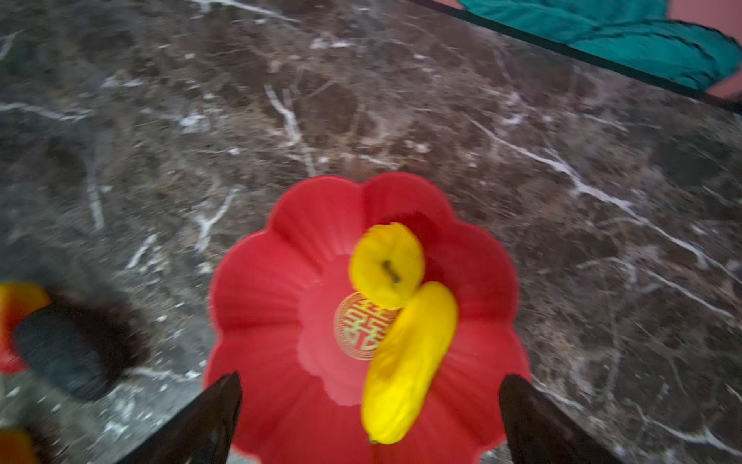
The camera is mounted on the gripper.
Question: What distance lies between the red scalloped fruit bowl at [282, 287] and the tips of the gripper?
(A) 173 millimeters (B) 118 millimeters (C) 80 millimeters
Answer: (A) 173 millimeters

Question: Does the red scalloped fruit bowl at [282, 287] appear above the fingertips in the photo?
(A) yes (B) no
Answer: (A) yes

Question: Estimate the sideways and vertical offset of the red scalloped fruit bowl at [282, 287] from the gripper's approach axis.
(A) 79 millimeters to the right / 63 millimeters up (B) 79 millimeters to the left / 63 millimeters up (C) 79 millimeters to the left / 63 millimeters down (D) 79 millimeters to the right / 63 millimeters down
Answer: (C) 79 millimeters to the left / 63 millimeters down

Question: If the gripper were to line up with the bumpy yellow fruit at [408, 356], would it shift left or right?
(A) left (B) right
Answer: (B) right

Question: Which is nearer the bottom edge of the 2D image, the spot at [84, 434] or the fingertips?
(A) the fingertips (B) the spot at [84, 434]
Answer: (B) the spot at [84, 434]

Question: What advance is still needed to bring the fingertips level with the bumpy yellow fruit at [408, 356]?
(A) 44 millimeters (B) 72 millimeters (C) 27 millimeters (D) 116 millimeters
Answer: (B) 72 millimeters

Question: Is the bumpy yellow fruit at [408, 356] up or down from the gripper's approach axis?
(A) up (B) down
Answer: (B) down

